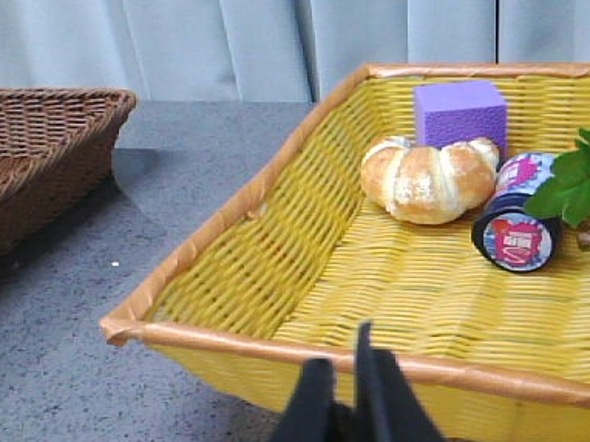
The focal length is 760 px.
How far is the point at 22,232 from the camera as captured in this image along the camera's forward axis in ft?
1.874

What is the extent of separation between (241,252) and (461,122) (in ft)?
0.629

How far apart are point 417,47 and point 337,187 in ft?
0.860

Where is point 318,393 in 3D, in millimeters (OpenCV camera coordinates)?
(3, 22, 99)

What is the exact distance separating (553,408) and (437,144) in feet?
0.913

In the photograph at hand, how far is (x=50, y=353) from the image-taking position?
461 mm

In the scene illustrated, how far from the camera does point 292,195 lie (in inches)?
19.90

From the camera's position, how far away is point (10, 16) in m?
0.901

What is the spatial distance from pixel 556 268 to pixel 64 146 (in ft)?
1.184

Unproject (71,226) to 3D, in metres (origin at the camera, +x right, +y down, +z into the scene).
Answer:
(-0.173, 0.004, 0.605)

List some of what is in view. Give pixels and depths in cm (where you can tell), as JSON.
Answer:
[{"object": "yellow basket", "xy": [306, 351]}, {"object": "purple block", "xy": [462, 110], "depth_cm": 52.2}, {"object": "bread roll", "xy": [431, 178], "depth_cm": 49.2}, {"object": "small round tin", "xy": [515, 238], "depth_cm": 44.6}]

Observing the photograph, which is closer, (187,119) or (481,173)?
(481,173)

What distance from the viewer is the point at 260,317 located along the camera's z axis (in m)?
0.425

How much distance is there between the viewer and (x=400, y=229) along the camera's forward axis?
519 mm

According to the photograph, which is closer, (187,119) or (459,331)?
(459,331)

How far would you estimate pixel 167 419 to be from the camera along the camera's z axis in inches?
15.55

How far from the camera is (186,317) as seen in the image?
1.251 ft
